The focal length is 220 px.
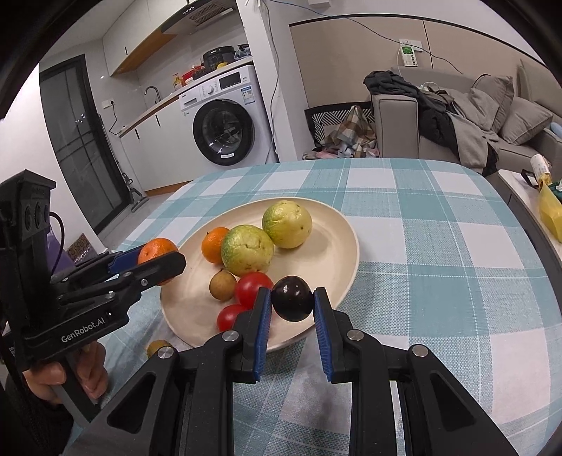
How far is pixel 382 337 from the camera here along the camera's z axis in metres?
0.143

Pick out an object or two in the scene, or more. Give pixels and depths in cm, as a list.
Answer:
- dark fruit [292, 303]: 11.9 cm
- plate [337, 225]: 22.6 cm

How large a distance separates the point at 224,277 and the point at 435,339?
0.621ft

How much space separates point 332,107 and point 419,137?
0.872 m

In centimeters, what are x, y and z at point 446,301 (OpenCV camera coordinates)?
(13.5, 5.3, 14.7)

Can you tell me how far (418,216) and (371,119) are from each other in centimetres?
157.7

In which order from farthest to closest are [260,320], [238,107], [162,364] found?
[238,107] > [260,320] > [162,364]

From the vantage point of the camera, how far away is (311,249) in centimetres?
22.9

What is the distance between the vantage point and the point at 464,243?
18.6 centimetres

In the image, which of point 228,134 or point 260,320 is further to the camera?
point 228,134

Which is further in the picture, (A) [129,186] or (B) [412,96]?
(A) [129,186]

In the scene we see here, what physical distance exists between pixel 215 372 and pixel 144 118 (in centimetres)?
234.0

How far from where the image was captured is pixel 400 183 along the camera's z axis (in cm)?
30.8

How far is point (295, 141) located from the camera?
1407 millimetres

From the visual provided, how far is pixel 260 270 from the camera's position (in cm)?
19.3

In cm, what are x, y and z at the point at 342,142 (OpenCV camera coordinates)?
(40.4, -78.7, 154.3)

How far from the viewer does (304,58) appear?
127.7 cm

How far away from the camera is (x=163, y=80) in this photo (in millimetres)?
1561
